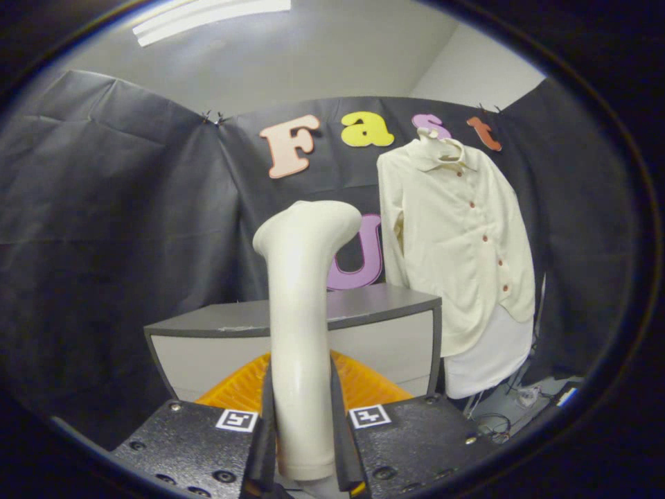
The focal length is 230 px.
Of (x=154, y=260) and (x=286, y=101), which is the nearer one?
(x=154, y=260)

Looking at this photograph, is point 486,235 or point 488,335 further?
point 486,235

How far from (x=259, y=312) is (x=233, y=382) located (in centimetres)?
35.6

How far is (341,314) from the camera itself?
0.315 meters

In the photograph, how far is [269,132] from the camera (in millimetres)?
844

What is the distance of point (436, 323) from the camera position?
0.310 meters

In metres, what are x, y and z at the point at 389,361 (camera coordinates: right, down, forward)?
(0.091, 0.188, 0.293)

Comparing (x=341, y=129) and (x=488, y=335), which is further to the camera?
(x=341, y=129)

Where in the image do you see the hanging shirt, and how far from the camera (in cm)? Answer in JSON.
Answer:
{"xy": [458, 235], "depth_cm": 47.1}

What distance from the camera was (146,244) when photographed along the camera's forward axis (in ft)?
1.489

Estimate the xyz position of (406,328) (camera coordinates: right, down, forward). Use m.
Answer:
(0.111, 0.130, 0.301)

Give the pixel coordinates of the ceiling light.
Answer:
(208,17)

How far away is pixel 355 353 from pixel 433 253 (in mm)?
296

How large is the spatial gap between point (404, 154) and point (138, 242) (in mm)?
745

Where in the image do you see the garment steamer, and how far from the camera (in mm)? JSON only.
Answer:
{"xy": [303, 312], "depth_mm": 121}

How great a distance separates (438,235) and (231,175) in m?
0.782

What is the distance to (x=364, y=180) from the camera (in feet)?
2.743

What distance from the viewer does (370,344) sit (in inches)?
11.56

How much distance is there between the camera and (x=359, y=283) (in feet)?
2.685

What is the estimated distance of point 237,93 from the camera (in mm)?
1005
